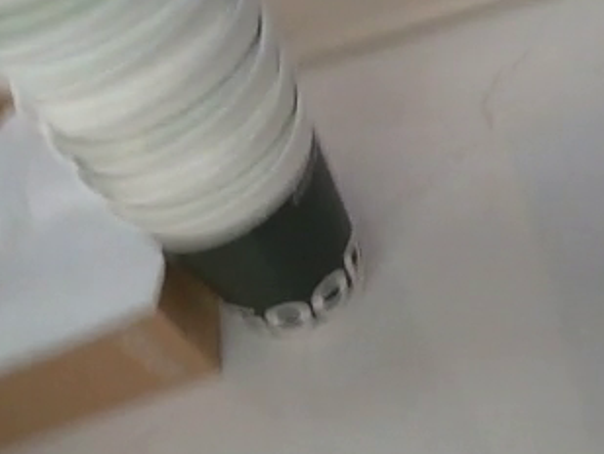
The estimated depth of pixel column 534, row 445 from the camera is 0.280 metres.
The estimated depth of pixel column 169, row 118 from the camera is 0.241 metres.
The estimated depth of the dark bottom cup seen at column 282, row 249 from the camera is 0.301 metres.
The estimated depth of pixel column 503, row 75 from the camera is 0.406 metres.
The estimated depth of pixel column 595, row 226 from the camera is 0.328 metres.
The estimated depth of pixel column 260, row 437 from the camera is 0.329 metres.
